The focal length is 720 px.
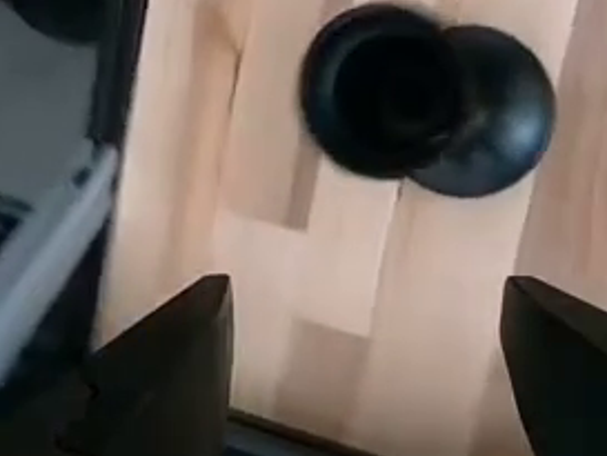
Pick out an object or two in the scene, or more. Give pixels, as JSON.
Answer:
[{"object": "black holder", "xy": [425, 101]}]

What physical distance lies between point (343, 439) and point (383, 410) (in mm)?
24

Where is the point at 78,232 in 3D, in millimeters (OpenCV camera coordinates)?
(-102, 2, 330)

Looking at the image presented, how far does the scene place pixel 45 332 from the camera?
33.4 cm

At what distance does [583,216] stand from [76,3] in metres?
0.25

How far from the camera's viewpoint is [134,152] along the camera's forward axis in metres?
0.34

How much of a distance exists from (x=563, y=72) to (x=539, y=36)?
0.02 metres

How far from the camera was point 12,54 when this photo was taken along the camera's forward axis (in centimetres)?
36.5

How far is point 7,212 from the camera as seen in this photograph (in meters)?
0.38

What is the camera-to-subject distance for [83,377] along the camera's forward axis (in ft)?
0.24

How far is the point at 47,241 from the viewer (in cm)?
31.3

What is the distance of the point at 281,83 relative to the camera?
0.31m

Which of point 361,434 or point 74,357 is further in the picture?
point 74,357

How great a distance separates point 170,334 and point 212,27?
0.848 ft

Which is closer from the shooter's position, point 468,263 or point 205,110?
point 468,263

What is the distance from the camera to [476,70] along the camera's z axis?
275 mm

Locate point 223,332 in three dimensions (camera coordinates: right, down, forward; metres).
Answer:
(-0.010, 0.014, 0.096)

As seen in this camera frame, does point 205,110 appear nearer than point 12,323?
No
